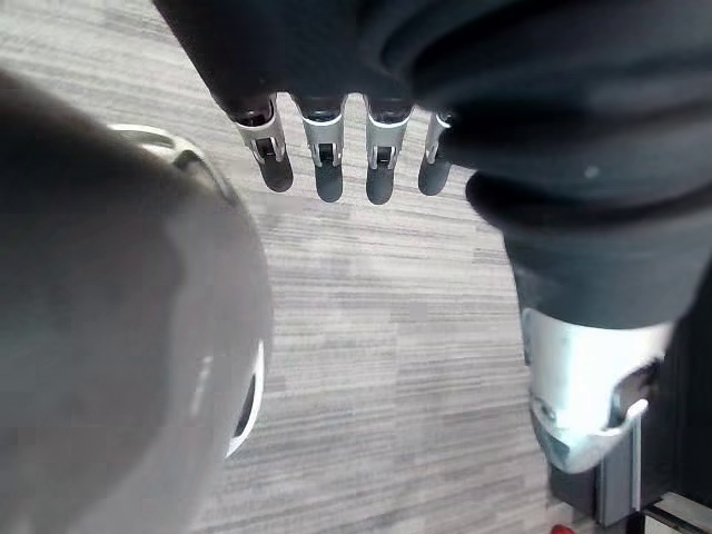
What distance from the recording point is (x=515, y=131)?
59 mm

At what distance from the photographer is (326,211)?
619mm

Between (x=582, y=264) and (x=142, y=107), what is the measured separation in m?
0.616

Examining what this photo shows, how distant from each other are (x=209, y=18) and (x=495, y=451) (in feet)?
3.053

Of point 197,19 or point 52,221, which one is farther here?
point 52,221

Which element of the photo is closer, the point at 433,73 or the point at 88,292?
the point at 433,73

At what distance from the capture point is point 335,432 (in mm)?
630

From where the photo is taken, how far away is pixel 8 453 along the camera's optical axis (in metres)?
0.085

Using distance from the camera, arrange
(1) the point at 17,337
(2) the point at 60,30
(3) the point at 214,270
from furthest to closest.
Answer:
(2) the point at 60,30
(3) the point at 214,270
(1) the point at 17,337

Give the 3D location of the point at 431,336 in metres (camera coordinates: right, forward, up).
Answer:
(0.137, 0.721, -0.128)

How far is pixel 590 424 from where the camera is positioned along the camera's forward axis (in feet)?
0.339

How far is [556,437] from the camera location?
111 mm

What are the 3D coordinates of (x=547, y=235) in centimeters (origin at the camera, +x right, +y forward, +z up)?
(3.5, 6.6, 0.8)

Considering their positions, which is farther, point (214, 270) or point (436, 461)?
point (436, 461)

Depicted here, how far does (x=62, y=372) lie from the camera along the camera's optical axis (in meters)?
0.093

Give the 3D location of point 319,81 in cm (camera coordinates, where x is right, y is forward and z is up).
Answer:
(-1.1, 8.1, 4.6)

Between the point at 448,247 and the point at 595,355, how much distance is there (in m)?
0.667

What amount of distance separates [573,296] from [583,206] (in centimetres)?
2.4

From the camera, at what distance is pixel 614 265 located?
0.065 meters

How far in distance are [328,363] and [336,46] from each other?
595mm

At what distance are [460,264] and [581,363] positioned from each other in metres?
0.680

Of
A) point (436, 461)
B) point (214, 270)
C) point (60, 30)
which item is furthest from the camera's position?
point (436, 461)

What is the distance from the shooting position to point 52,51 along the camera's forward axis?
45.0cm
